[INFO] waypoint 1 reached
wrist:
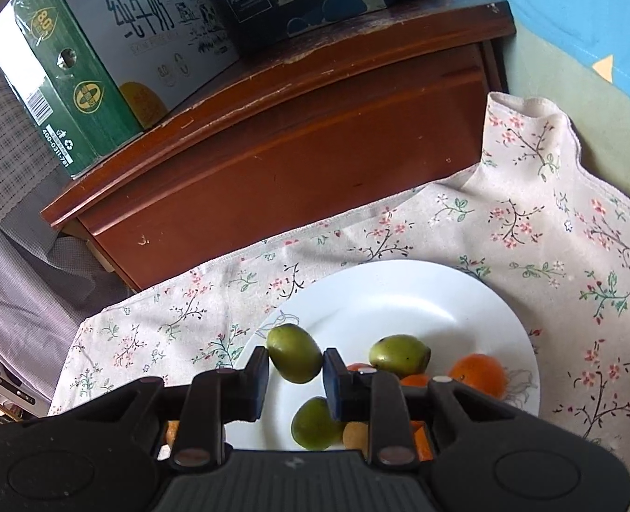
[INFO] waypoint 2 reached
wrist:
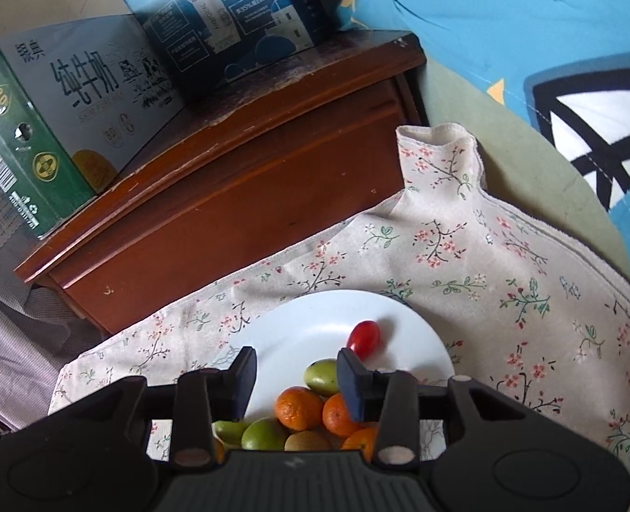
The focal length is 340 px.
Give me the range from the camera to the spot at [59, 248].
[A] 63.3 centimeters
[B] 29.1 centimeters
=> [B] 29.1 centimeters
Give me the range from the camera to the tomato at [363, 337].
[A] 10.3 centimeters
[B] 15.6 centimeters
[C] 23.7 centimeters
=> [C] 23.7 centimeters
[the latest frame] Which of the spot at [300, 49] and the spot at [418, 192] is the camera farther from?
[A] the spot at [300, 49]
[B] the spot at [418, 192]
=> [A] the spot at [300, 49]
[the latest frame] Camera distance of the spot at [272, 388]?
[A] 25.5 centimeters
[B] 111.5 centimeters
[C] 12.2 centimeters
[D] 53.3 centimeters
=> [A] 25.5 centimeters
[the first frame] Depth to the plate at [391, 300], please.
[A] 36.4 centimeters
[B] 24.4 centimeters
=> [B] 24.4 centimeters
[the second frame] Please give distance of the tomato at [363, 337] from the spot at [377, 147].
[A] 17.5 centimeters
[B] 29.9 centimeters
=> [A] 17.5 centimeters
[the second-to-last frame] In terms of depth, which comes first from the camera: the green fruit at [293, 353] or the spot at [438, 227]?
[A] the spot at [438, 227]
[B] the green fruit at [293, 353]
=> [B] the green fruit at [293, 353]
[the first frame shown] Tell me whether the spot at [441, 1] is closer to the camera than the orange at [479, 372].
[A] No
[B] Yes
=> [A] No
